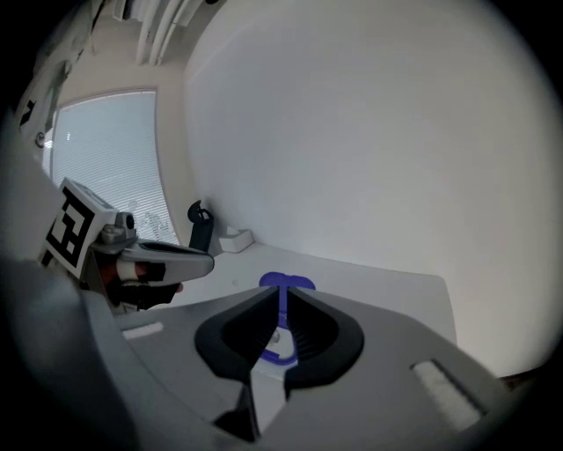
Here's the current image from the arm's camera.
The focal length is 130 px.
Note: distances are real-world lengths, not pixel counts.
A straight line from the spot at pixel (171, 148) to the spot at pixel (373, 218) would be 147.7 cm long.
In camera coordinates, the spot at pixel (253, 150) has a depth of 45.1 cm.
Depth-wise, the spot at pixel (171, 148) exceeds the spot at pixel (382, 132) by 66.4 cm.
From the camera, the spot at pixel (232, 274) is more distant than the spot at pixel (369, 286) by 15.3 cm.
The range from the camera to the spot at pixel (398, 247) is 24.9 cm.
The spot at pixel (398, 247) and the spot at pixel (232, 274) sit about 47.8 cm from each other.
